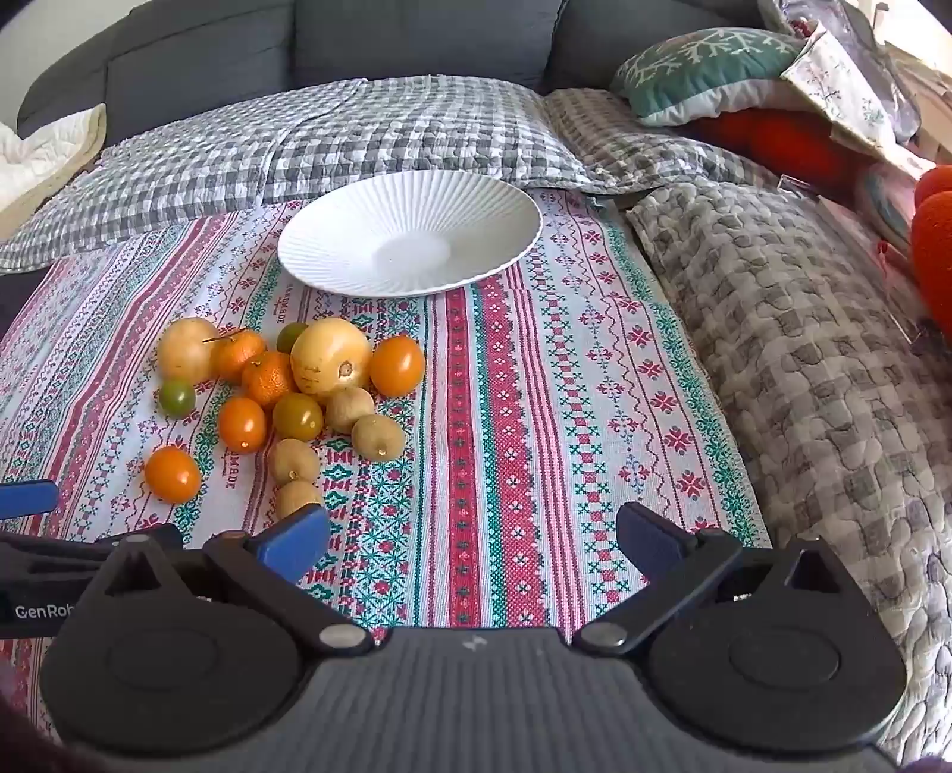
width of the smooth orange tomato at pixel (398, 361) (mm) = 34
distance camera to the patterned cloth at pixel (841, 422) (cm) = 18.7
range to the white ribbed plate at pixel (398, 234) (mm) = 376
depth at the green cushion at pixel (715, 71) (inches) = 14.0
